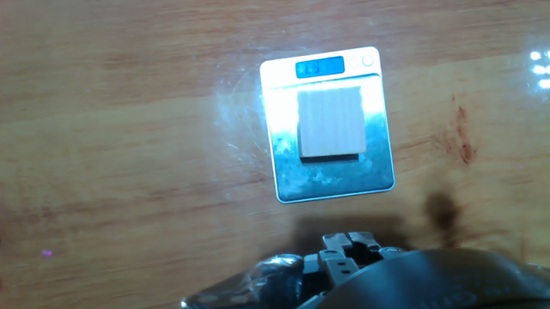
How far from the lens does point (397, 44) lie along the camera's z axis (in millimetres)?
353

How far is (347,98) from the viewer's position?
0.286 m

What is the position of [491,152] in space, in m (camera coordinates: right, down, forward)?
(0.190, -0.004, 0.351)

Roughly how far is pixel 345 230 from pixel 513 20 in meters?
0.242

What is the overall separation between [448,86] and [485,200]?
0.108 m

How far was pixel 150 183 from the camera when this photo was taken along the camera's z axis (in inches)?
14.08

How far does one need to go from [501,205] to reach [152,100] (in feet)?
1.083

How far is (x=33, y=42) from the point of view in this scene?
0.361 m

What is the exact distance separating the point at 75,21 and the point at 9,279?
0.246 meters

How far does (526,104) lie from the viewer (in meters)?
0.351

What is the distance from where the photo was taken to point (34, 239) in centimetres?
35.9

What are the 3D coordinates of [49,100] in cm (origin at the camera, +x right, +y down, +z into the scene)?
(-21.3, -5.2, 36.0)

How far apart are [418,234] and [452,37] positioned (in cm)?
18.1

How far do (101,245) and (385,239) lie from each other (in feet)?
0.849

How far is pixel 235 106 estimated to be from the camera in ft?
1.169

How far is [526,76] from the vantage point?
0.351 metres

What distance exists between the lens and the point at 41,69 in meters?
0.361

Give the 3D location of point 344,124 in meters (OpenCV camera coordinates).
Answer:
(0.047, -0.024, 0.287)
